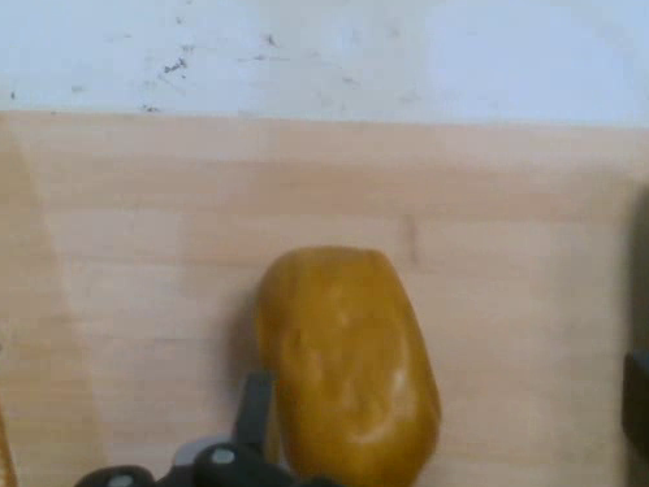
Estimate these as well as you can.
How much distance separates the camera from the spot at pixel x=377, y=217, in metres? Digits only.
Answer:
0.346
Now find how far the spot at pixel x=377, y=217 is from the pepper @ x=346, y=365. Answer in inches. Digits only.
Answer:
4.0
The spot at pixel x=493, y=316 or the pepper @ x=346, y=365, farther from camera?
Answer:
spot at pixel x=493, y=316
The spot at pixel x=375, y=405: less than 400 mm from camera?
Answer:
yes
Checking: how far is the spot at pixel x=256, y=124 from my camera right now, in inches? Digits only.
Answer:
14.3
